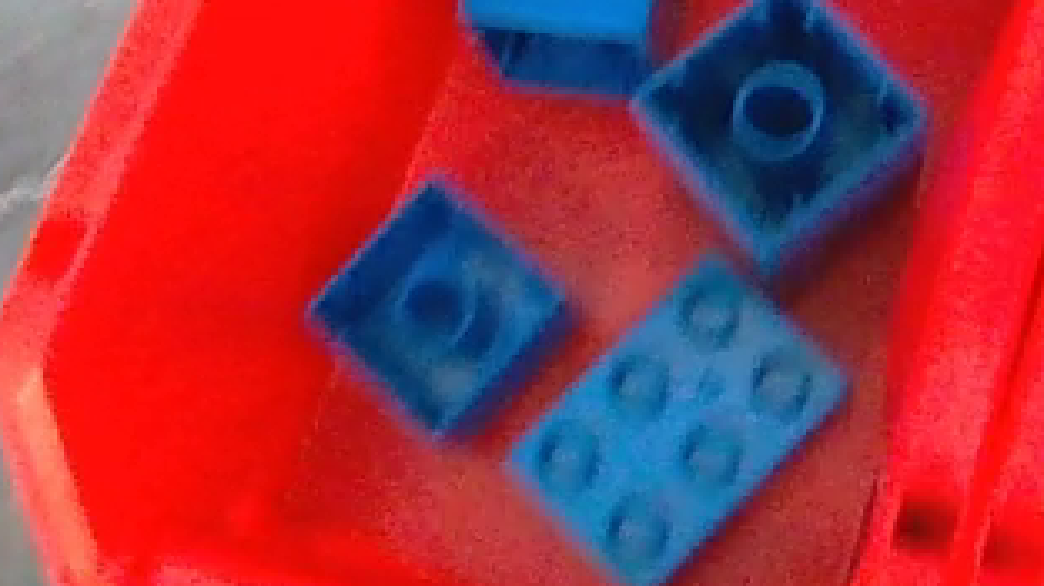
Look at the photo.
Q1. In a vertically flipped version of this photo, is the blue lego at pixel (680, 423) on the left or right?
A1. right

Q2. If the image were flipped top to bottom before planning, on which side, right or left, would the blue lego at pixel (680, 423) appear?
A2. right

